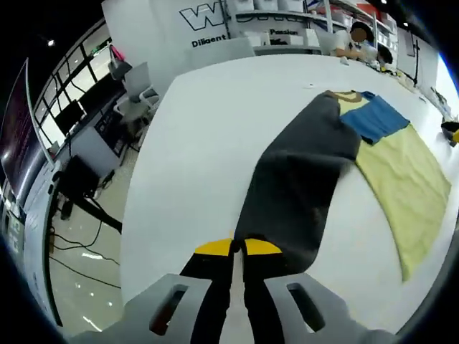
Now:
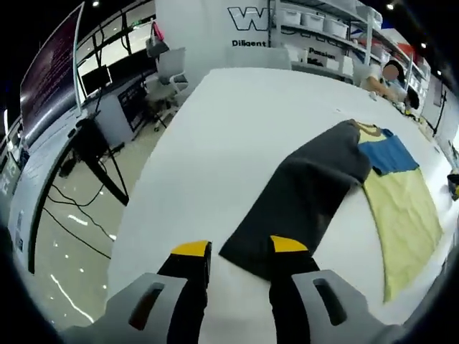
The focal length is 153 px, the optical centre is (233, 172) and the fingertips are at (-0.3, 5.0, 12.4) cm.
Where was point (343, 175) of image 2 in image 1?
[329, 158]
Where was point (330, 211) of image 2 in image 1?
[326, 200]
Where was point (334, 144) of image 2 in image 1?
[313, 124]
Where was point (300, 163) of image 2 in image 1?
[279, 156]
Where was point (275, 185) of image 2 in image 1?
[258, 186]
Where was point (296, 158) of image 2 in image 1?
[274, 152]
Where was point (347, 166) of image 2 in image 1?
[332, 146]
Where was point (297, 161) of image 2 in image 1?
[276, 155]
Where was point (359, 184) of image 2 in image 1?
[350, 162]
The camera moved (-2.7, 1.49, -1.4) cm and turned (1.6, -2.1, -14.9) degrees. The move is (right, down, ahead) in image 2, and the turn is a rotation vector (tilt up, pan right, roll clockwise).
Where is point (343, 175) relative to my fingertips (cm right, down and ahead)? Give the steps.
Same point in image 1: (329, 158)
Lens distortion: too large to triangulate
Depth: about 17.6 cm
Right of the camera: about 15.7 cm
Down from the camera: about 0.6 cm
Offset = (right, down, depth) - fingertips = (15.7, 0.6, 17.6) - (-0.3, 5.0, 12.4) = (16.0, -4.4, 5.2) cm
Between the fingers? no
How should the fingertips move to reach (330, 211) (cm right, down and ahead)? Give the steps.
Same point in image 1: (326, 200)
Lens distortion: large, but it has little effect on this depth
Corrected for the turn = (326, 200) rotated by (-1.6, 2.1, 14.9) degrees = (323, 230)
Shift in y = 230 - 211 = 19 px
Pixels from centre = 230 - 172 = 58 px
Depth = (focal length * move down - pixels from centre * move ahead) / shift = (153 * 1.49 - 58 * (-1.4)) / 19 = (227.97 - (-81.2)) / 19 = 309.17 / 19 = 16.3 cm
Right of the camera: about 12.7 cm
Down from the camera: about 5.1 cm
Offset = (right, down, depth) - fingertips = (12.7, 5.1, 16.3) - (-0.3, 5.0, 12.4) = (13.0, 0.1, 3.9) cm
Between the fingers? no
